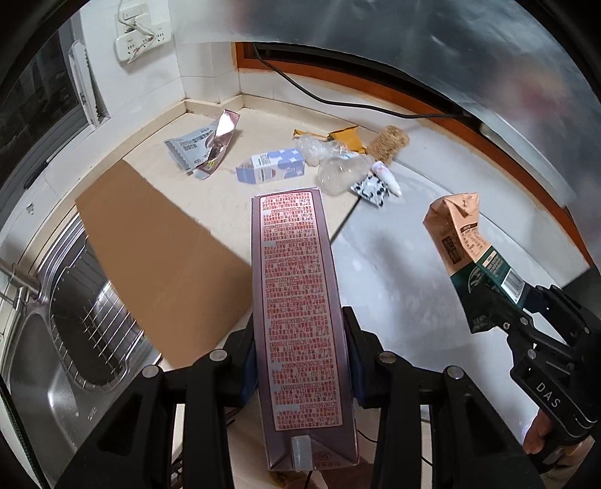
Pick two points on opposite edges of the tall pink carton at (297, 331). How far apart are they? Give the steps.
Real span: about 3.6 cm
Edge pixels: (254, 336), (343, 326)
Span in the image = sqrt((343 - 254)^2 + (336 - 326)^2) = 90 px
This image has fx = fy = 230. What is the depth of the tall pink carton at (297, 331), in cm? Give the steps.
Depth = focal length * real span / span in the image = 230 * 3.6 / 90 = 9.2 cm
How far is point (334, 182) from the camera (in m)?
0.342
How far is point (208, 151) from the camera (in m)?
0.378
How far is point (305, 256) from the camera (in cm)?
9.9
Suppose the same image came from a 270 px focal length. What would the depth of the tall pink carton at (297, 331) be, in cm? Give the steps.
Depth = focal length * real span / span in the image = 270 * 3.6 / 90 = 10.8 cm
